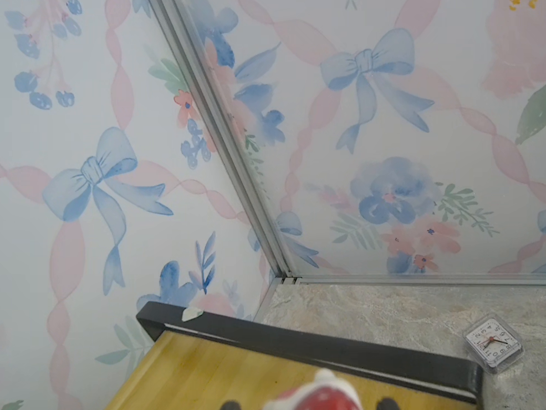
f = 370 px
3D distance between the surface at (139, 293) and the surface at (209, 322)	37.2 centimetres
estimated 3D distance, the surface at (424, 74) to the surface at (120, 36)	43.8 centimetres
true distance the surface at (116, 302) to the surface at (61, 353)	8.4 centimetres
lens-to-surface at (120, 36) distance	55.5 centimetres
closest between the surface at (139, 293) and the surface at (61, 353)	the surface at (61, 353)
